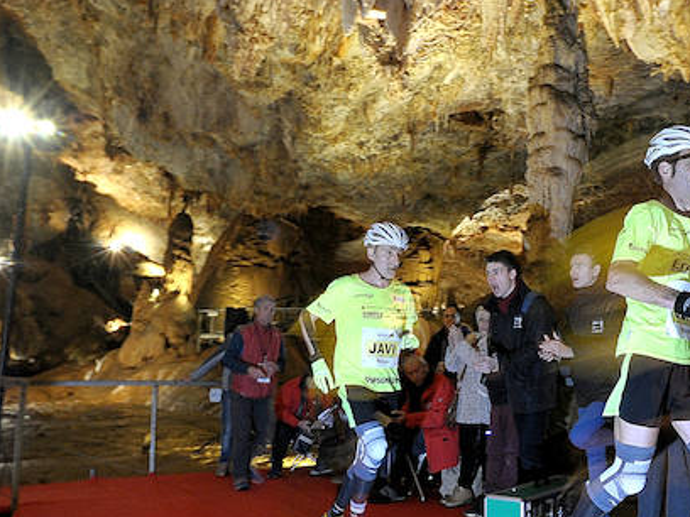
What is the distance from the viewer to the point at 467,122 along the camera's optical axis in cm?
1269

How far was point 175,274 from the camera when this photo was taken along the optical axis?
22357mm

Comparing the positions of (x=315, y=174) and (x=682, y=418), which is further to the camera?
(x=315, y=174)

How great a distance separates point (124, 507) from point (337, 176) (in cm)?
1068

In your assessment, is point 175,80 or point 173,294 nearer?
point 175,80

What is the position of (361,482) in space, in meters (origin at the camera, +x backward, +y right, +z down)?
(-4.09, 0.11, 1.33)

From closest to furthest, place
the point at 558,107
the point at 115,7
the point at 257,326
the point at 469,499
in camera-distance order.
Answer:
the point at 469,499, the point at 257,326, the point at 558,107, the point at 115,7

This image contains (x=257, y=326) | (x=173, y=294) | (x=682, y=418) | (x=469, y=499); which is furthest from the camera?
(x=173, y=294)

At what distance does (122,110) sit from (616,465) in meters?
13.3

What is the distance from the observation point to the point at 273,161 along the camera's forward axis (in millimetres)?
15788

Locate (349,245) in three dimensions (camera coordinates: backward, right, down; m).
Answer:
(-21.43, 0.29, -0.34)

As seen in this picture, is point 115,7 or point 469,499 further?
point 115,7

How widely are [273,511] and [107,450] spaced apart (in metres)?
8.14

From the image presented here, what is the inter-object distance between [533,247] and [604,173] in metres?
2.80

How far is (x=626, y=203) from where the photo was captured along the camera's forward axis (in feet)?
47.9

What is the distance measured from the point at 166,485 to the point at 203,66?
8185 millimetres

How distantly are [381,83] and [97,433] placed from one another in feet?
29.2

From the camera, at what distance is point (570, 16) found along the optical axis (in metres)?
8.93

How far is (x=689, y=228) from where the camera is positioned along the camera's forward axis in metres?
2.83

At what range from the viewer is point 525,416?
4.99 meters

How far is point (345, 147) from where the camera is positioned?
47.1 feet

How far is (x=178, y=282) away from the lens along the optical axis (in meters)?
22.3

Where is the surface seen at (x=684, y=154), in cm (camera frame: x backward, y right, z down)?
(-280, 146, -46)
